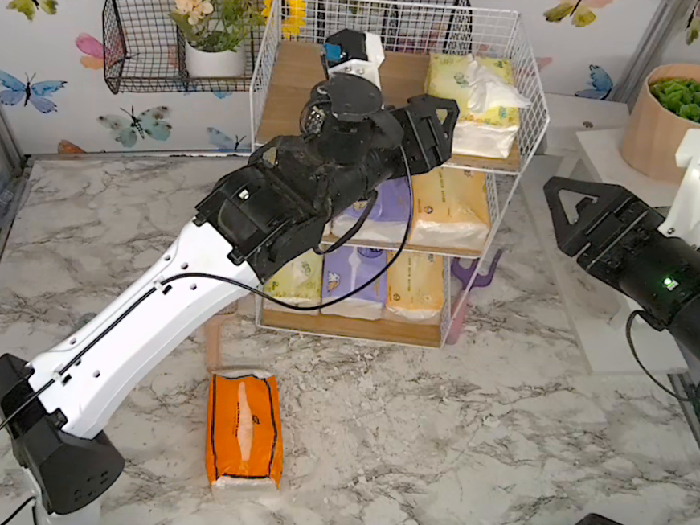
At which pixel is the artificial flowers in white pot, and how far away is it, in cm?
(217, 28), 94.6 cm
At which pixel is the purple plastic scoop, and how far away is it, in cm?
(464, 276), 105.8 cm
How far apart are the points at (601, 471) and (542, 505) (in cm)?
10.6
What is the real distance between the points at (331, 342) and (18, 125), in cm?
74.7
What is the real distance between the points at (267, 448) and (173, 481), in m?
0.15
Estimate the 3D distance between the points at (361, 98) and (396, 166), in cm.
11.8
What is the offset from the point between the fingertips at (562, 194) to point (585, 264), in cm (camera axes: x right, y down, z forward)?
-2.6, 5.7, -9.0
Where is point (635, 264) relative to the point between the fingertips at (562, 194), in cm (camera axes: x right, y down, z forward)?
1.0, 5.7, -9.5
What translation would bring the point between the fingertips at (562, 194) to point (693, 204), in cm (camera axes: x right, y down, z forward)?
5.3, 1.2, -9.7
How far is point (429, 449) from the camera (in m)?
0.87
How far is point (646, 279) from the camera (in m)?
0.45
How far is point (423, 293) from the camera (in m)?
0.96
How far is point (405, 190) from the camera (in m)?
0.78
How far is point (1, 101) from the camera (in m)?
1.16
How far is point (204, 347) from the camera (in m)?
0.97
